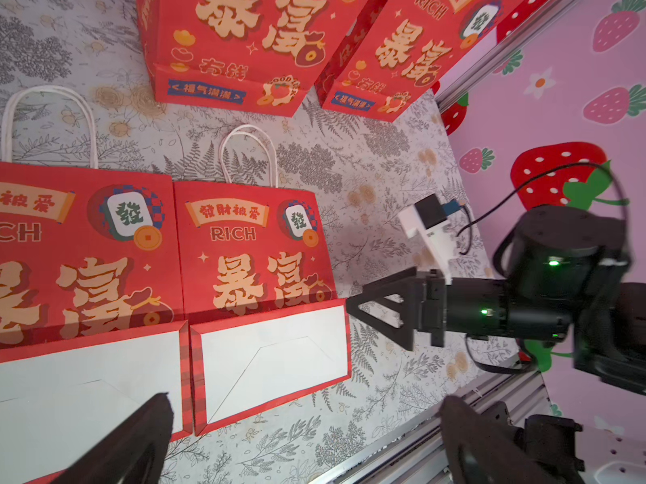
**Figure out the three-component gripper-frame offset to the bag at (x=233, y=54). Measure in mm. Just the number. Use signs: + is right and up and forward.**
[-96, 138, 321]

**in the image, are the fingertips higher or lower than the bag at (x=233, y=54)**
lower

